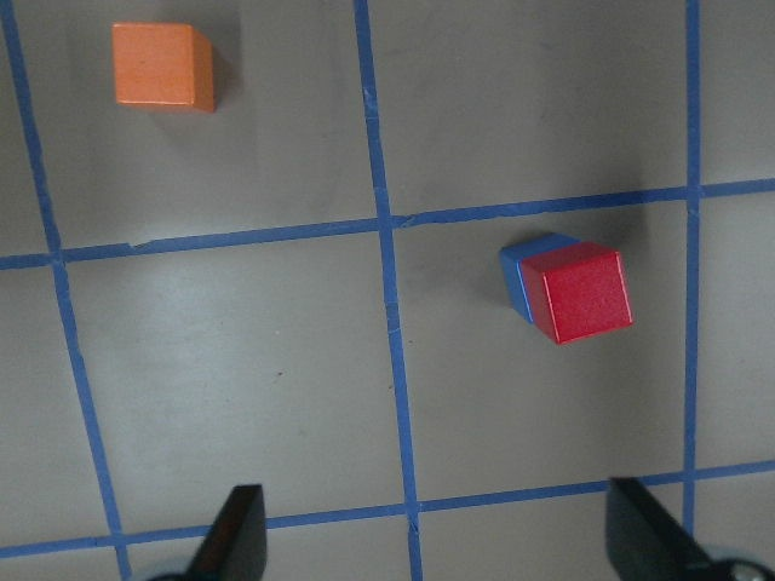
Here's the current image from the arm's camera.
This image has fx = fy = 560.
Determine the physical width of the red block at [584, 291]. (Unit: inches) Leave out the unit. -> 2.4
What is the true 3D distance from the blue block at [518, 257] to the red block at [584, 291] in inches? Leave out the unit. -> 2.5
Please report the distance between the lens and the red block at [584, 291]. (Unit: inches) Leave out the unit. -> 13.4
